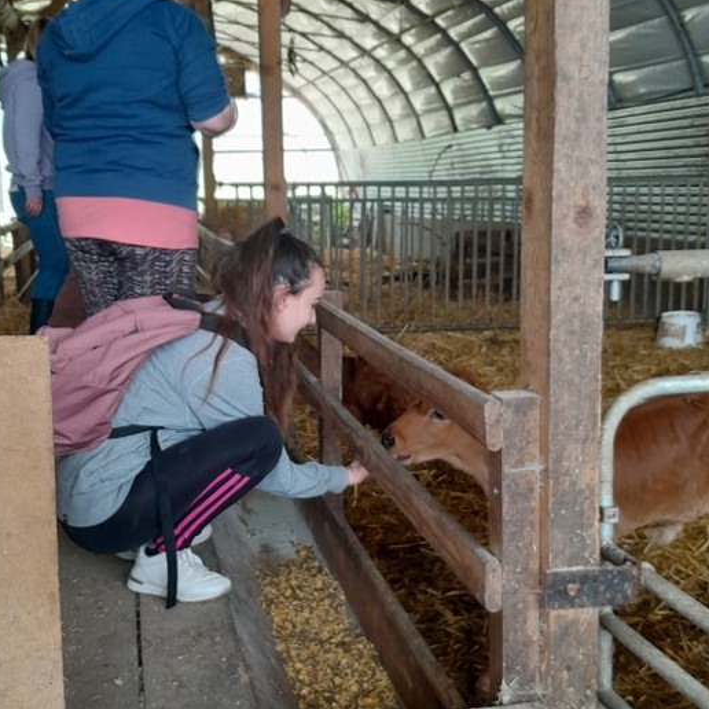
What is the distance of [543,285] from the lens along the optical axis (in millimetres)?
2004

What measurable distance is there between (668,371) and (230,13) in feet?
45.6

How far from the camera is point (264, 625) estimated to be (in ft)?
9.92

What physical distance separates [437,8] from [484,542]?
10.5 metres

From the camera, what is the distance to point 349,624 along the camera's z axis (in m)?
3.17

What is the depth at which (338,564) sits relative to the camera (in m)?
3.49

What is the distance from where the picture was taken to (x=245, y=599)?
3.04m

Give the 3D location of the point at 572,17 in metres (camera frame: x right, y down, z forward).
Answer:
(0.41, -0.63, 1.91)

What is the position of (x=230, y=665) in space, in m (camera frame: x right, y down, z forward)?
(-0.32, 0.80, 2.52)

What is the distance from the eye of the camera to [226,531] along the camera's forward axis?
3.54 m

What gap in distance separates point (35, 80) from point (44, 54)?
32.1 inches

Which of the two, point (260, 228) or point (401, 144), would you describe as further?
point (401, 144)

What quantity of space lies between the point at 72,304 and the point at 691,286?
20.2 ft

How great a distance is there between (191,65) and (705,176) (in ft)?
23.6

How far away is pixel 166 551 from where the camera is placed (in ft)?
8.59

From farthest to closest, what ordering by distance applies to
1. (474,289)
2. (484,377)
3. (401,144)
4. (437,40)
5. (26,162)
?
(401,144)
(437,40)
(474,289)
(484,377)
(26,162)

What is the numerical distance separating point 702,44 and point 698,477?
7.12 m

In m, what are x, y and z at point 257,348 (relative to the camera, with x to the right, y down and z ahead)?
(-0.26, -0.02, 2.65)

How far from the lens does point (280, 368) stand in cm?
287

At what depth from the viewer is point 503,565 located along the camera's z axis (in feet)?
6.88

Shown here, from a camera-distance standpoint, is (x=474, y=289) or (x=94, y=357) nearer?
(x=94, y=357)

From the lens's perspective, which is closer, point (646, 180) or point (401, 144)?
point (646, 180)

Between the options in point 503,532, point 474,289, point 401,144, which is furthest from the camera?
point 401,144
